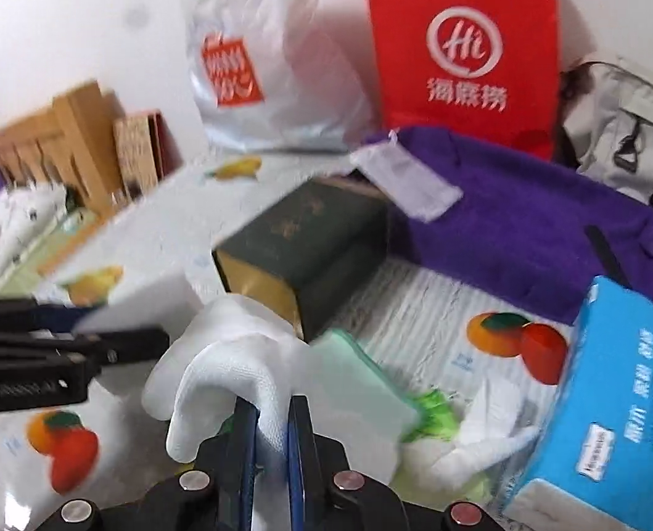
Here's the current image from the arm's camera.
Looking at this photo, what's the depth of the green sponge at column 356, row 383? 16.3 centimetres
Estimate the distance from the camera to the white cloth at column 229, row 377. 11.3 centimetres
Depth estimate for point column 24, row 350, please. 11.3 centimetres
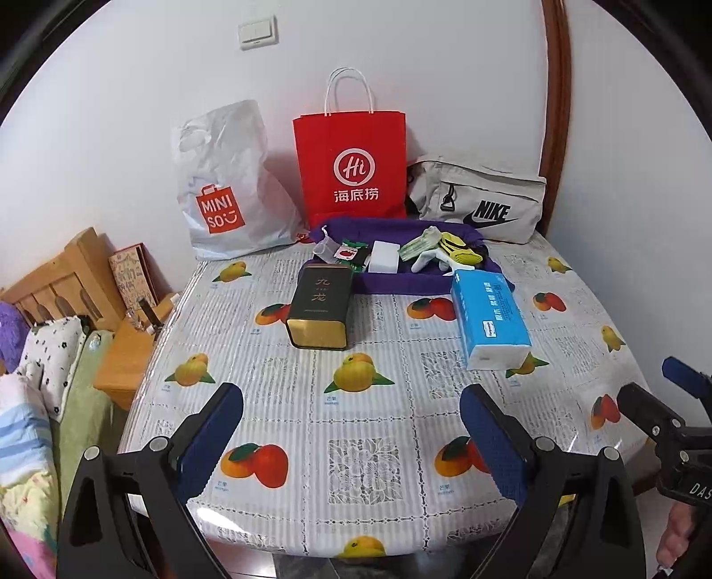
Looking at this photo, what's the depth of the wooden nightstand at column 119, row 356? 58.9 centimetres
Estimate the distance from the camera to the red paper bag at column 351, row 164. 50.9 centimetres
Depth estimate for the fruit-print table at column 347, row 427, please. 29.7 centimetres
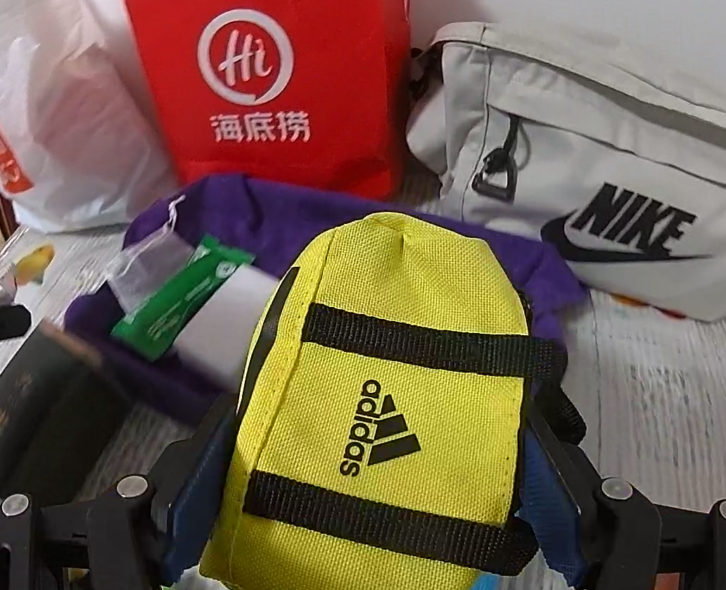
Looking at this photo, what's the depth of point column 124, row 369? 25.3 centimetres
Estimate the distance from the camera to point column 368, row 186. 37.3 centimetres
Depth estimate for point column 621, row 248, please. 27.6 centimetres
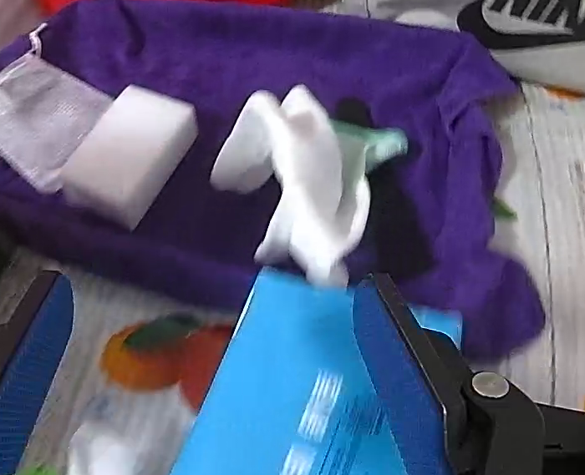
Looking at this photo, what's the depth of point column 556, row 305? 25.0 centimetres
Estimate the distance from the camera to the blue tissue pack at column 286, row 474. 16.7 centimetres
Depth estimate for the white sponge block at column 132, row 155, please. 28.1 centimetres
